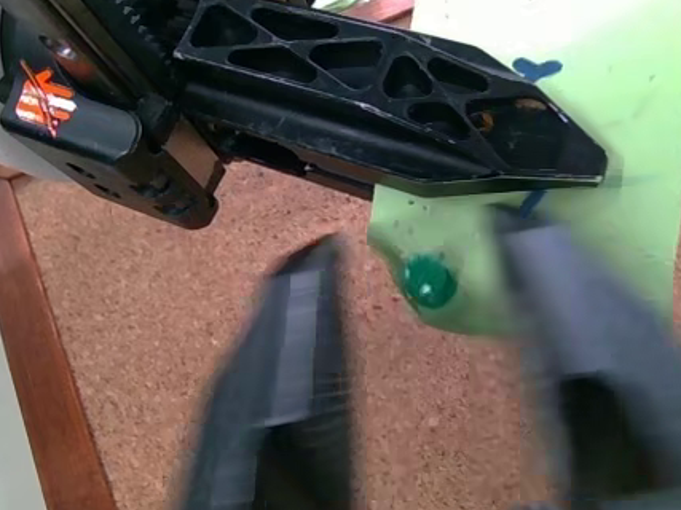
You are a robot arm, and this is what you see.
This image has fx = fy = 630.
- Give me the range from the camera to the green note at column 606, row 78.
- 120 mm
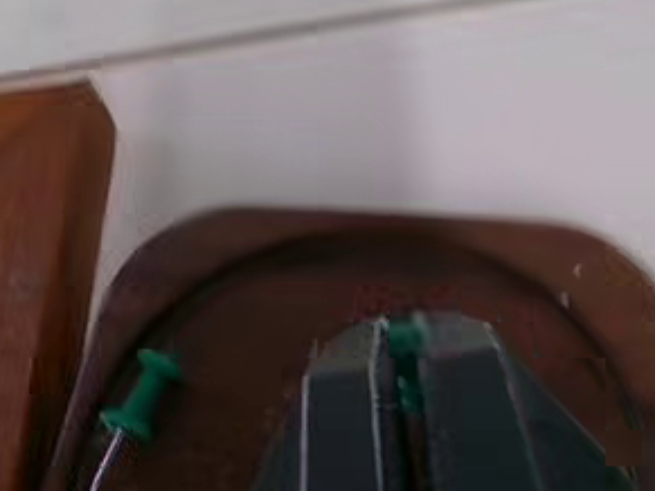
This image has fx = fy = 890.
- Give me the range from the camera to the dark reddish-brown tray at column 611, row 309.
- 120 mm
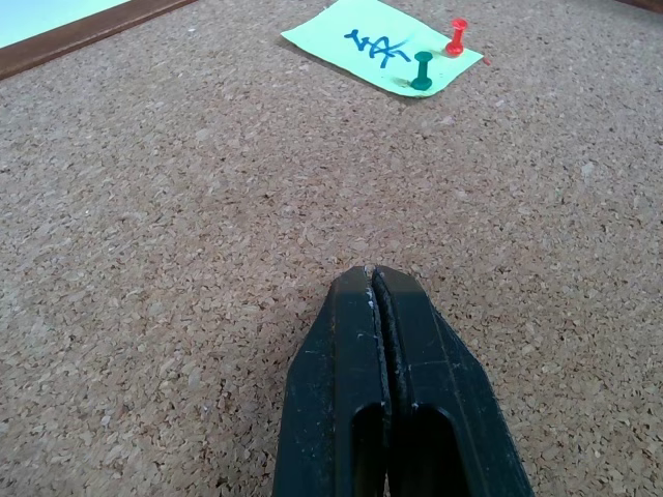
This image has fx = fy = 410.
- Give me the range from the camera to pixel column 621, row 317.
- 104 mm
